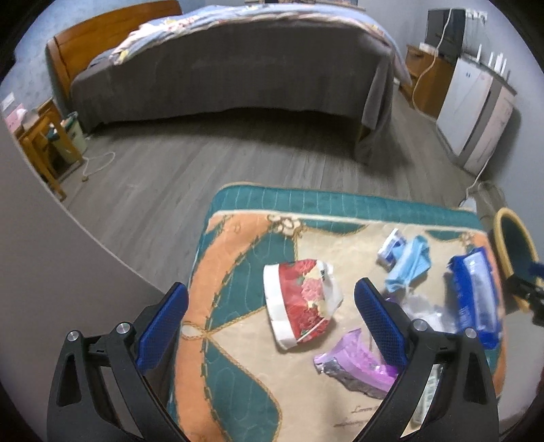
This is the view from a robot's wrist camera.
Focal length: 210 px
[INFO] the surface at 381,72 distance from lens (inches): 17.1
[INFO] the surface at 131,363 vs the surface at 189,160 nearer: surface at 131,363
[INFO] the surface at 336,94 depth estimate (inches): 22.0
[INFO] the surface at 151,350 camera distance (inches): 2.4
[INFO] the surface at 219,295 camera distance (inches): 8.6
